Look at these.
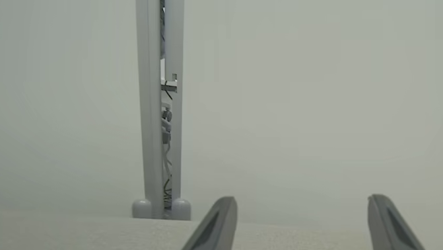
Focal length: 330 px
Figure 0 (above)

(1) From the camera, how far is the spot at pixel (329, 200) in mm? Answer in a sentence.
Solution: The spot at pixel (329, 200) appears at a camera distance of 706 mm.
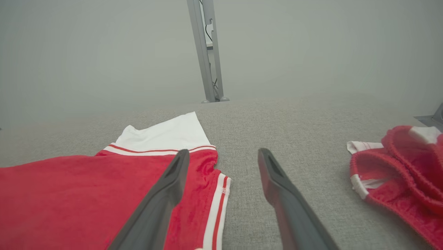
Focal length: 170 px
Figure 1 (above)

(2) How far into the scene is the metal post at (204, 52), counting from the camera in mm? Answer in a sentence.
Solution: In camera coordinates, the metal post at (204, 52) has a depth of 587 mm.
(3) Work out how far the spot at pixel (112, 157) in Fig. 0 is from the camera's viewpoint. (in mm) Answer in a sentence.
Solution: The estimated depth of the spot at pixel (112, 157) in Fig. 0 from the camera is 707 mm.
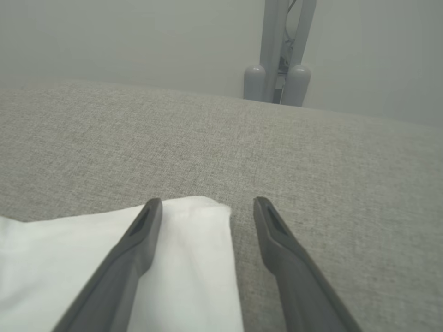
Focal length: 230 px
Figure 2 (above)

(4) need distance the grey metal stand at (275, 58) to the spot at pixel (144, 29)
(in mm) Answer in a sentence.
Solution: Measured point to point, the grey metal stand at (275, 58) and the spot at pixel (144, 29) are 242 mm apart.
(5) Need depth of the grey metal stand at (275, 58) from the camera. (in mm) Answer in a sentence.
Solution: From the lens, the grey metal stand at (275, 58) is about 414 mm away.
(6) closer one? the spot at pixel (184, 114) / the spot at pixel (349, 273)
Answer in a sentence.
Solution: The nearer to the camera, of the spot at pixel (184, 114) and the spot at pixel (349, 273), is the spot at pixel (349, 273).
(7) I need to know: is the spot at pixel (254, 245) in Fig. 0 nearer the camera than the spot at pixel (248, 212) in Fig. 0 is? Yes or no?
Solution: Yes
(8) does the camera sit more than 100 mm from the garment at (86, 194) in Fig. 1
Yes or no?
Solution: Yes
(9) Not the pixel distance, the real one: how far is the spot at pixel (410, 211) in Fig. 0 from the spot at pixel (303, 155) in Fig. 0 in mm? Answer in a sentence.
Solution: The spot at pixel (410, 211) in Fig. 0 and the spot at pixel (303, 155) in Fig. 0 sit about 307 mm from each other.
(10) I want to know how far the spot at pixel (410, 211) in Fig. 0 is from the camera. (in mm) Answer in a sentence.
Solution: The spot at pixel (410, 211) in Fig. 0 appears at a camera distance of 691 mm.
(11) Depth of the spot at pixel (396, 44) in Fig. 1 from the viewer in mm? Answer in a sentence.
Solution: The depth of the spot at pixel (396, 44) in Fig. 1 is 540 mm.
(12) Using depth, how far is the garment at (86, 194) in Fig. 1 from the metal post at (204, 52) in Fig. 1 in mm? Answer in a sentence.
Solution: The garment at (86, 194) in Fig. 1 and the metal post at (204, 52) in Fig. 1 sit about 541 mm from each other.
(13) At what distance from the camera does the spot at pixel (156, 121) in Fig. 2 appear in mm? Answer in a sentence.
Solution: The spot at pixel (156, 121) in Fig. 2 lies at roughly 175 mm from the camera.
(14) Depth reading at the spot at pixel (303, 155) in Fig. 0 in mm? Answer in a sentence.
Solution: The distance between the lens and the spot at pixel (303, 155) in Fig. 0 is 684 mm.
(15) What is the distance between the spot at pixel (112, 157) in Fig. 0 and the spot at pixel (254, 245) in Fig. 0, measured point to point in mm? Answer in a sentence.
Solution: As the crow flies, the spot at pixel (112, 157) in Fig. 0 to the spot at pixel (254, 245) in Fig. 0 is 421 mm.
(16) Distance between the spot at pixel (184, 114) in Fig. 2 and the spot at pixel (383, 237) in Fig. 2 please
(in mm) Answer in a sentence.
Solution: The segment joining the spot at pixel (184, 114) in Fig. 2 and the spot at pixel (383, 237) in Fig. 2 has a length of 146 mm.
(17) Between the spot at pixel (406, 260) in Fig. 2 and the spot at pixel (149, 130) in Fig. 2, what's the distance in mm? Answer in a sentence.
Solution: The direct distance between the spot at pixel (406, 260) in Fig. 2 and the spot at pixel (149, 130) in Fig. 2 works out to 164 mm.
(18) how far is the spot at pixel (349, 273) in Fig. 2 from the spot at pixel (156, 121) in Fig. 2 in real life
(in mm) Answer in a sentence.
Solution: The spot at pixel (156, 121) in Fig. 2 and the spot at pixel (349, 273) in Fig. 2 sit about 154 mm from each other.
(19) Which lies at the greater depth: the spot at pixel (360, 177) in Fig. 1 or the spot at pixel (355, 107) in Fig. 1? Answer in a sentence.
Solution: As for the spot at pixel (360, 177) in Fig. 1 and the spot at pixel (355, 107) in Fig. 1, the farther away is the spot at pixel (355, 107) in Fig. 1.
